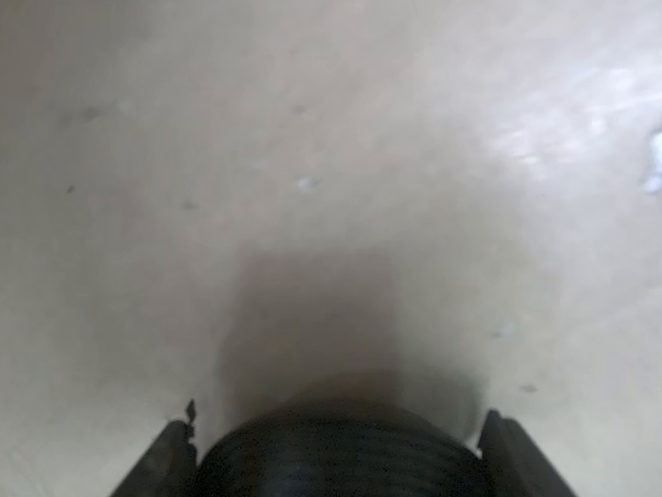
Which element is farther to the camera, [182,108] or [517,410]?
[517,410]

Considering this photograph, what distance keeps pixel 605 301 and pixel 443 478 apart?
0.042m

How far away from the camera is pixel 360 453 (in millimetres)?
82

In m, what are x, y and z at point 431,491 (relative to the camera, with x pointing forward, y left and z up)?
(0.082, -0.016, -0.036)

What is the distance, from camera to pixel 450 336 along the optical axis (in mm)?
95

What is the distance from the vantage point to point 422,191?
82mm

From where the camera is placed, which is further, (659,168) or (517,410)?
(517,410)

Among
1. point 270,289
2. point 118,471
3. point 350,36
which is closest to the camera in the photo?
point 350,36

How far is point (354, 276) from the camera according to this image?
0.091 m

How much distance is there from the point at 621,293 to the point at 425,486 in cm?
4.8

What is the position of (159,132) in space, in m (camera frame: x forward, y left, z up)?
(0.082, 0.030, 0.020)

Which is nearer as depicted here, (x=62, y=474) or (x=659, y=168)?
(x=659, y=168)

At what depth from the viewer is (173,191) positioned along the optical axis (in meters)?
0.087

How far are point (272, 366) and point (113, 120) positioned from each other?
5.4 cm

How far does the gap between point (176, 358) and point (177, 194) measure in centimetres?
3.5

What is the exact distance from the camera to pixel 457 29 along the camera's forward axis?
0.070m

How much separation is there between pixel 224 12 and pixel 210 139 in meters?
0.020

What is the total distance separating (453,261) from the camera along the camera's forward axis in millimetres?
88

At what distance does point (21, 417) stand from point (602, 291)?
127 mm

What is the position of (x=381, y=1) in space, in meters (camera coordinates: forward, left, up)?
(0.070, -0.008, 0.037)

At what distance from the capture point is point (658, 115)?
7.3 cm

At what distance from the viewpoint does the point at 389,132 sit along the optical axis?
3.08 inches

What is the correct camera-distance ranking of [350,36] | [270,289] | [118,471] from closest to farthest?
[350,36] < [270,289] < [118,471]
